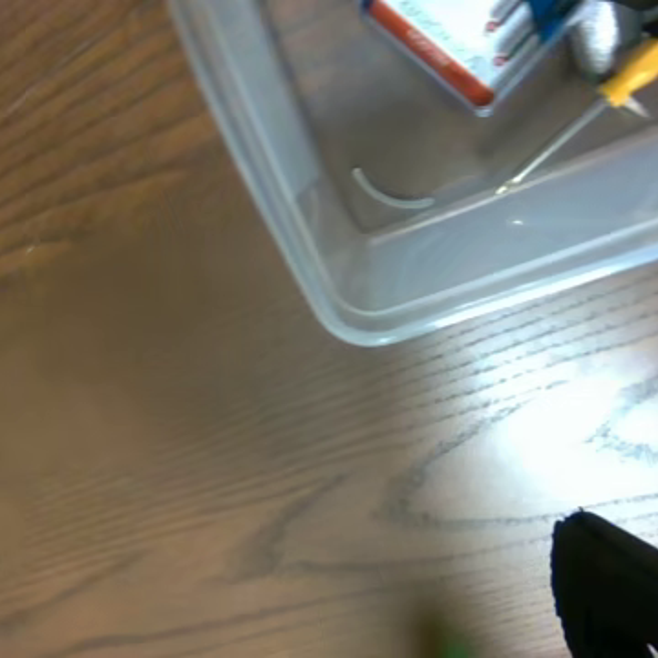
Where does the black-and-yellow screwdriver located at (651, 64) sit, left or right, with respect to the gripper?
right
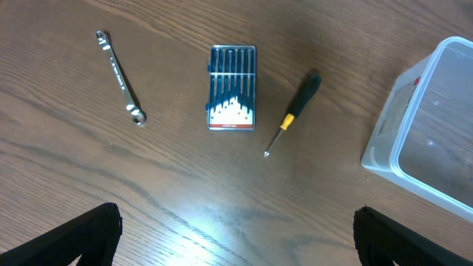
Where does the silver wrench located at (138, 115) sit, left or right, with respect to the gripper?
left
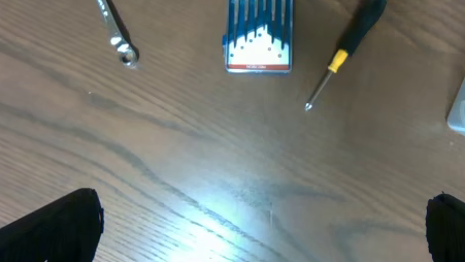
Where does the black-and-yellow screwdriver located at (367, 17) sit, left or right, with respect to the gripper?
right
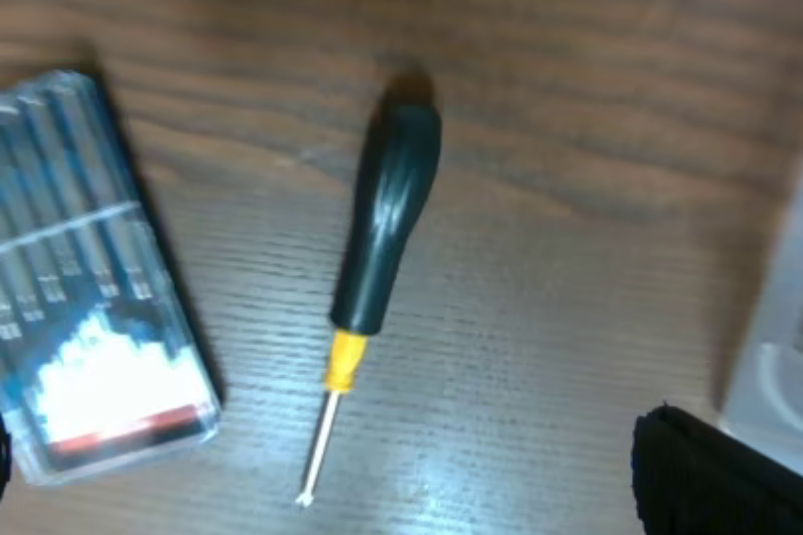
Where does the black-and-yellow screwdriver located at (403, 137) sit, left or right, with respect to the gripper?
right
